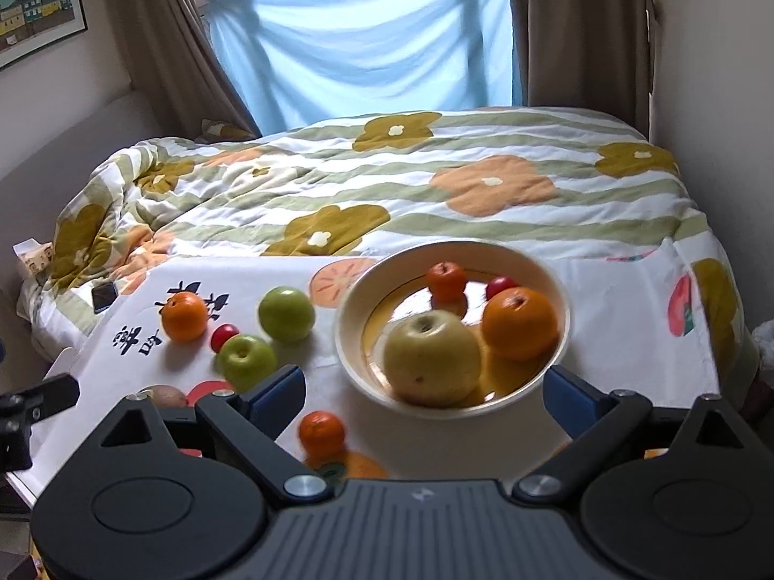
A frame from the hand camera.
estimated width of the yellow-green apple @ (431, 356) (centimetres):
7.0
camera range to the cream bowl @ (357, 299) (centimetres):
36.8
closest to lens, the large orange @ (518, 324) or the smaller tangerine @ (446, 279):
large orange
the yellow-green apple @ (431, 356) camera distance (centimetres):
26.2
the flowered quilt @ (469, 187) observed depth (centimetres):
90.3
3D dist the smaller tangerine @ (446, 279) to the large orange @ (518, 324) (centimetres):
9.7
